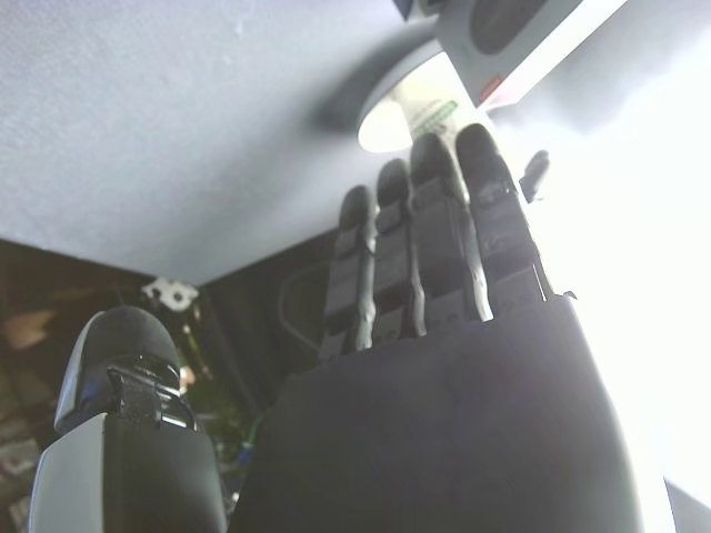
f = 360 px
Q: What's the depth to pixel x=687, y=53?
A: About 37.0 cm from the camera.
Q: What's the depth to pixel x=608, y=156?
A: About 48.1 cm from the camera.
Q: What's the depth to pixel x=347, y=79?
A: About 32.3 cm from the camera.
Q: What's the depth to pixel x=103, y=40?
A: About 18.6 cm from the camera.
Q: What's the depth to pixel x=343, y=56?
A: About 29.0 cm from the camera.
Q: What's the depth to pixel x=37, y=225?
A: About 31.6 cm from the camera.
